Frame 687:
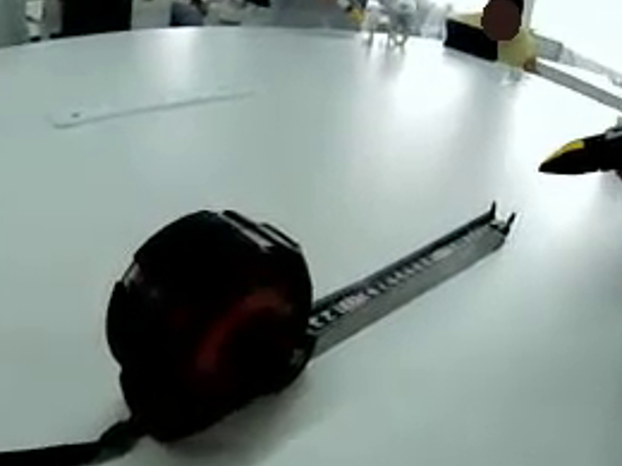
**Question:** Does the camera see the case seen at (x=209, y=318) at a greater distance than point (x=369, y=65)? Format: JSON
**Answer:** {"result": false}

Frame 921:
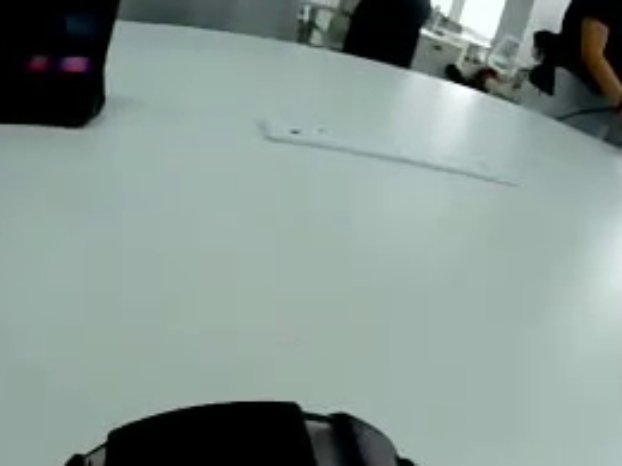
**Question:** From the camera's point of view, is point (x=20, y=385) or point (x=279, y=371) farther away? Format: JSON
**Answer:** {"result": "point (x=279, y=371)"}

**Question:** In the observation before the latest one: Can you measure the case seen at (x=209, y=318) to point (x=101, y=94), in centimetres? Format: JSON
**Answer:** {"result_cm": 56.6}

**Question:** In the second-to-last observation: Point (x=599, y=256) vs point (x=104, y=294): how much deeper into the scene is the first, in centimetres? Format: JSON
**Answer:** {"result_cm": 17.2}

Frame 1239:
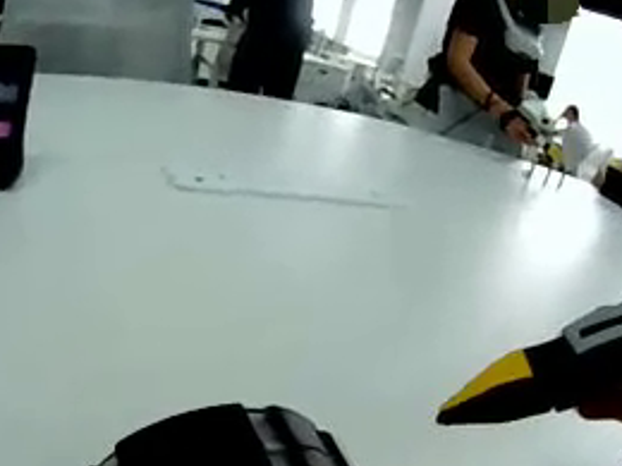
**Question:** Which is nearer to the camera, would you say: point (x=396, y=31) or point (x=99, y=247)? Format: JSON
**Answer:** {"result": "point (x=99, y=247)"}

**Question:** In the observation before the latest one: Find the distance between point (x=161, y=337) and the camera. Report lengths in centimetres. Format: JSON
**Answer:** {"result_cm": 21.6}

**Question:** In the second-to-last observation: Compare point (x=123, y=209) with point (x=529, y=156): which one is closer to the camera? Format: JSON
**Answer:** {"result": "point (x=123, y=209)"}

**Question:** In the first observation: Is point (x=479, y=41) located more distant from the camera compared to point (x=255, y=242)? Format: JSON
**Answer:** {"result": true}

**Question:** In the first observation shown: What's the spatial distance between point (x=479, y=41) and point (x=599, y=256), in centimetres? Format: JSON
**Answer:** {"result_cm": 182.4}

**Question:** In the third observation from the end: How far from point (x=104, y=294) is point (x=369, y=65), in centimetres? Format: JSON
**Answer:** {"result_cm": 97.2}

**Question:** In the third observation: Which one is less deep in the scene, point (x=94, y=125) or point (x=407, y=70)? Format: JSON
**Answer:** {"result": "point (x=94, y=125)"}

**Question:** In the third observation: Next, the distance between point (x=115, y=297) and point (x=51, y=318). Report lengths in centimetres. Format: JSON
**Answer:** {"result_cm": 4.9}

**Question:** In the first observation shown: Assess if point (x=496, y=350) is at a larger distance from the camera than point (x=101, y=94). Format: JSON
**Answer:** {"result": false}

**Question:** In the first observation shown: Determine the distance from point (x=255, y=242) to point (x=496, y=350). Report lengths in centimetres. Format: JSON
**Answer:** {"result_cm": 18.6}

